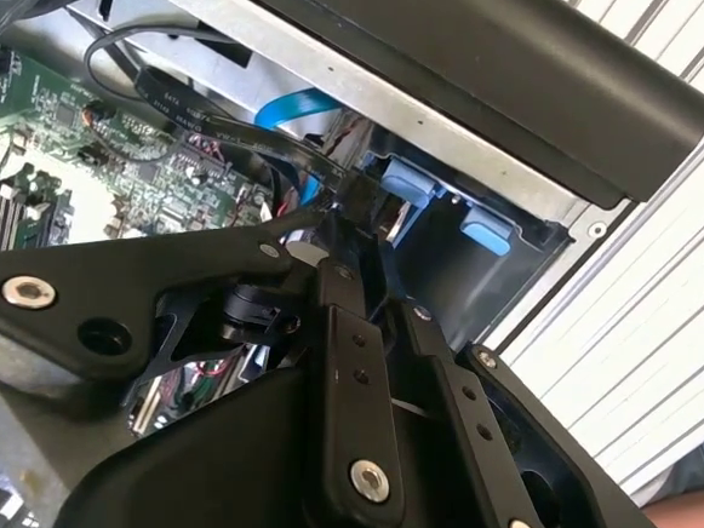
how far between the surface at 53,292 and the surface at 703,351
Options: 40.8 centimetres | 15.4 centimetres | 25.1 centimetres | 66.5 centimetres
Answer:
40.8 centimetres
distance from camera to the surface at 53,292?
Options: 3.3 centimetres | 34.5 centimetres | 15.7 centimetres | 7.2 centimetres
Answer:
7.2 centimetres
How far from the camera would you say the surface at 594,524 is?
Options: 4.1 centimetres | 8.4 centimetres
Answer:
8.4 centimetres
What's the depth to the surface at 91,436?
Options: 6.6 centimetres | 13.0 centimetres | 1.7 centimetres | 3.4 centimetres
Answer:
6.6 centimetres
